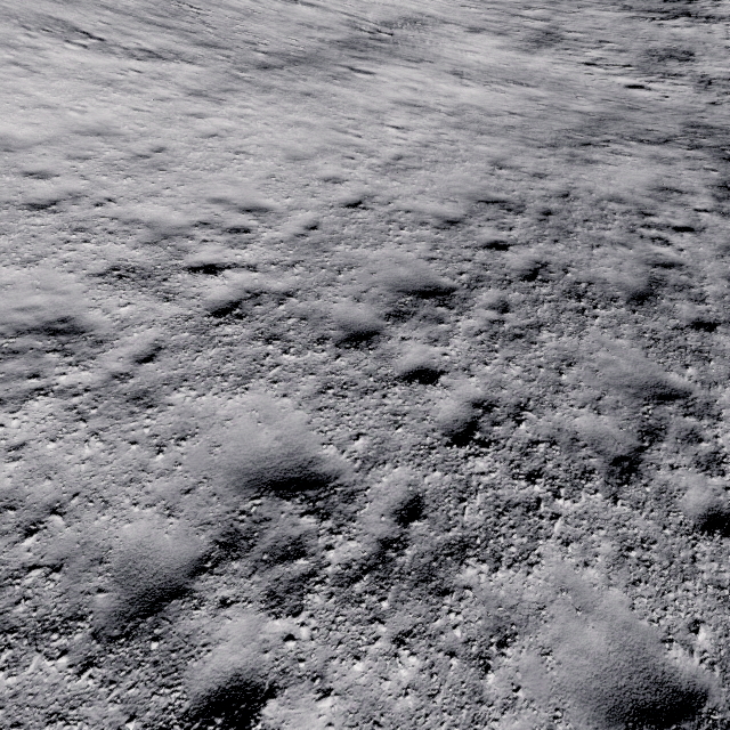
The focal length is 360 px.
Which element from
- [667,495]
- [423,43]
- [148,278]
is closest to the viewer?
[667,495]

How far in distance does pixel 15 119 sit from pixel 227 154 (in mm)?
4363

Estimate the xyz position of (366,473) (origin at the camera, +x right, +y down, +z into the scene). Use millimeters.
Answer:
(21, 1330, 4457)

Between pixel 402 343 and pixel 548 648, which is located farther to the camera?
pixel 402 343

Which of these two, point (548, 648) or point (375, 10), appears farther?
point (375, 10)

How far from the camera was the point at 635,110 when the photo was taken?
48.2ft

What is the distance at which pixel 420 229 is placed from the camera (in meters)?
7.90

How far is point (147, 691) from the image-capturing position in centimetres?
308

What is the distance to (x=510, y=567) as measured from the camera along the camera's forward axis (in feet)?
13.1

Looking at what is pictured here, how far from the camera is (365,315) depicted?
6129 mm

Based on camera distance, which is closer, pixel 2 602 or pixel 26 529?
pixel 2 602

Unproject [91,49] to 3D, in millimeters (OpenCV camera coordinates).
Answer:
(-7590, -8762, 10141)

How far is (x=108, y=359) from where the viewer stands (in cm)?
502

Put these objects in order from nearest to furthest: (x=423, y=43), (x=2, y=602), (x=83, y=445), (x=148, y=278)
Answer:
1. (x=2, y=602)
2. (x=83, y=445)
3. (x=148, y=278)
4. (x=423, y=43)

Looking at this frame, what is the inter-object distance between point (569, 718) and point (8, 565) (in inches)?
213

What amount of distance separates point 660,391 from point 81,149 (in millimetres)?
11959

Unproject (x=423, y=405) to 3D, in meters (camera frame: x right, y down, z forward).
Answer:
(0.83, 0.57, 5.16)

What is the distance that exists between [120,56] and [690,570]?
1650 centimetres

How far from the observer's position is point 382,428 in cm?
486

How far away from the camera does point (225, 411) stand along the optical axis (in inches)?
187

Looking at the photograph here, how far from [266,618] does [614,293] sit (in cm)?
799

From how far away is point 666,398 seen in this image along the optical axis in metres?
5.73

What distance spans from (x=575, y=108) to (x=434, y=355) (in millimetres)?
14593
